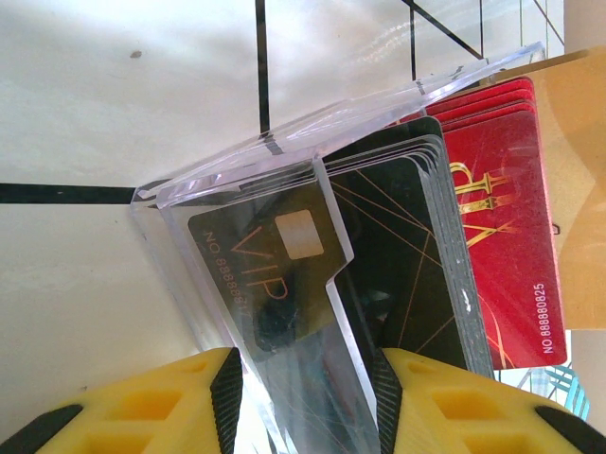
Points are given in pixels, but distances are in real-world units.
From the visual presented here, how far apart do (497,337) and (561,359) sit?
0.77 inches

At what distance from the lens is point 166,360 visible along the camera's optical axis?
0.312 feet

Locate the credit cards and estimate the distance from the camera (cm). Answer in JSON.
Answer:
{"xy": [492, 236], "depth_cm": 10.9}

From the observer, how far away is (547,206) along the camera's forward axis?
10.3cm

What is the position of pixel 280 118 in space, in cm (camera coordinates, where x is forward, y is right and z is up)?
(12.4, -0.7, 3.7)

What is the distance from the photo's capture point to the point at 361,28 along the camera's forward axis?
15.7cm

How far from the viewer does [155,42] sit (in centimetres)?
9.4

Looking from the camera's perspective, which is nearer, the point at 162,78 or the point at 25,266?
the point at 25,266

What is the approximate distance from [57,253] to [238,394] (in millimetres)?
53

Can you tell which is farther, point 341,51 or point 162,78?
point 341,51

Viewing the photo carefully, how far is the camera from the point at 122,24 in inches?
3.49

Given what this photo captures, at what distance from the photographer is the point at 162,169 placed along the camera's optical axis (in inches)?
3.75

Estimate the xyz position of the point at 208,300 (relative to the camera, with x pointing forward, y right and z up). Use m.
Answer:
(0.100, -0.025, -0.019)

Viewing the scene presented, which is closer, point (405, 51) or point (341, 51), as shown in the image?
point (341, 51)

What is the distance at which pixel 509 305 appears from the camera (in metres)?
0.112

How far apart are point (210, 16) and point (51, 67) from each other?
0.047 meters

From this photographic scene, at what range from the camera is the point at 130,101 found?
3.53 inches

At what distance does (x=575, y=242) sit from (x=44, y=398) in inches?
5.80
